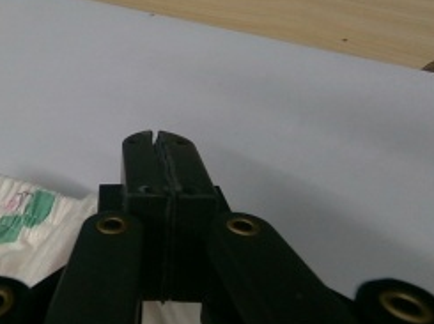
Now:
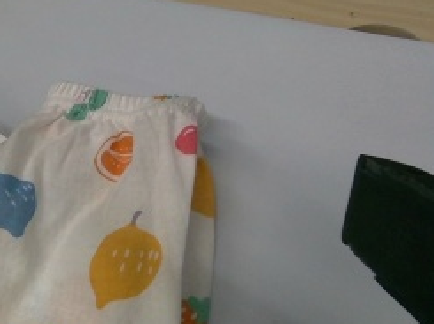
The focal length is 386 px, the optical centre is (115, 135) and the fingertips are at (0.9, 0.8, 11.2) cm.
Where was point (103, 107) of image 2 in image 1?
[47, 220]
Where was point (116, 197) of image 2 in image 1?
out of view
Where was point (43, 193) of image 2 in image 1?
out of view
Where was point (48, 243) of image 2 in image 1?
out of view
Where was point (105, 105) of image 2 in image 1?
[49, 217]
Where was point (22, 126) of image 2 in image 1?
out of view
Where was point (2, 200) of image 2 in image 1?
out of view
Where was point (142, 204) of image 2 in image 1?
out of view
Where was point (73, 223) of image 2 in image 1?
out of view
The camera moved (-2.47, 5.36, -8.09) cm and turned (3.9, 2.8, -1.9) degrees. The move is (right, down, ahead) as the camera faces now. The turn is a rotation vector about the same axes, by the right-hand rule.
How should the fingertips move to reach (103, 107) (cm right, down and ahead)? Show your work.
In image 1: (47, 220)
Lens distortion: small
Corrected for the turn = (47, 220) rotated by (-3.9, -2.8, 1.9) degrees = (23, 246)
Disparity in y = 246 − 107 = 139 px
Pixels from centre = 246 − 135 = 111 px
Depth = (focal length × move down − pixels from centre × move ahead) ÷ disparity = (386 × 5.36 − 111 × (-8.09)) ÷ 139 = (2068.96 − (-897.99)) ÷ 139 = 2966.95 ÷ 139 = 21.3 cm
Right of the camera = (x − centre x) × depth ÷ focal length = (103 − 115) × 21.3 ÷ 386 = -0.7 cm
Down from the camera = (y − centre y) × depth ÷ focal length = (107 − 135) × 21.3 ÷ 386 = -1.5 cm
Offset = (right, down, depth) − fingertips = (-0.7, -1.5, 21.3) − (0.9, 0.8, 11.2) = (-1.6, -2.3, 10.1) cm
Between the fingers? no
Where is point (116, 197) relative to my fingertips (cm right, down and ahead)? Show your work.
In image 1: out of view, so can't triangulate
Depth ≈ 17.2 cm
Right of the camera = (x − centre x) × depth ÷ focal length = (116 − 115) × 17.2 ÷ 386 = 0.0 cm
Down from the camera = (y − centre y) × depth ÷ focal length = (197 − 135) × 17.2 ÷ 386 = 2.8 cm
Offset = (right, down, depth) − fingertips = (0.0, 2.8, 17.2) − (0.9, 0.8, 11.2) = (-0.9, 2.0, 6.0) cm
Between the fingers? no
